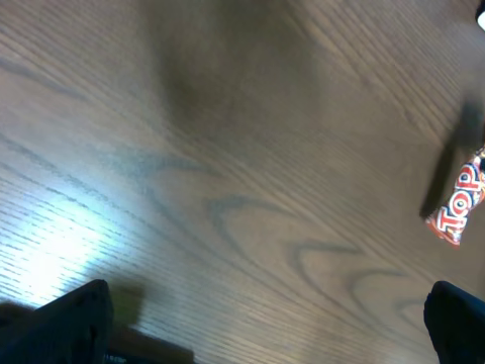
Prompt: Quick check: fingertips to the crinkled red packet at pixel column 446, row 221, along the approach axis, how far, in centimeters?
Response: Along where the gripper points, the separation between its tips and the crinkled red packet is 28.5 centimeters.

Prompt: is the gripper right of the crinkled red packet
(Y/N)
Response: N

